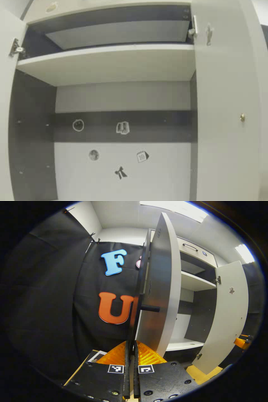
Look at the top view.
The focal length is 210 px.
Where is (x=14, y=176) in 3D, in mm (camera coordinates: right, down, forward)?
(-339, 213, 454)

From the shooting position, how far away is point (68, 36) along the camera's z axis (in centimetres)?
65.4

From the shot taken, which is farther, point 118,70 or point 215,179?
point 118,70

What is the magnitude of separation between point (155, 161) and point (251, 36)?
23.01 inches

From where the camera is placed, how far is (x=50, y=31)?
23.47 inches

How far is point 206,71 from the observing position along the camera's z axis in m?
0.328

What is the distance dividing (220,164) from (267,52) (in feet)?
0.546

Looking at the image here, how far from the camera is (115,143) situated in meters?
0.689

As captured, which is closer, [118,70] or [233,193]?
[233,193]

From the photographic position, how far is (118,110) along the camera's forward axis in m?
0.714

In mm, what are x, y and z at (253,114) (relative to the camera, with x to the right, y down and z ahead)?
(100, 9, 150)

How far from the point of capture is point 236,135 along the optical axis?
0.187 metres

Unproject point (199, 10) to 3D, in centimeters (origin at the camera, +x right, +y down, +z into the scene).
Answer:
(12.6, -22.1, 37.4)

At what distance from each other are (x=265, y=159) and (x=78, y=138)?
66.5 centimetres

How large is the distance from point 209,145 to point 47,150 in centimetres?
56.8

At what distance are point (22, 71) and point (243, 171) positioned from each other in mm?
601

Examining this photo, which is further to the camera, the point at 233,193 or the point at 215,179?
the point at 215,179

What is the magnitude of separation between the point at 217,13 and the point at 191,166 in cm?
52.1

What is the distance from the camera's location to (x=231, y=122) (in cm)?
20.4

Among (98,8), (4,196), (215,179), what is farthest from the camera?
(98,8)

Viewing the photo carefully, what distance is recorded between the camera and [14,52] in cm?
48.7

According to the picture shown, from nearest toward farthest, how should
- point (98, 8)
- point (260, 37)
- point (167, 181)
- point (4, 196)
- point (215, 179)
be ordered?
point (260, 37)
point (215, 179)
point (4, 196)
point (98, 8)
point (167, 181)

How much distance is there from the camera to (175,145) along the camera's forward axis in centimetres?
65.3
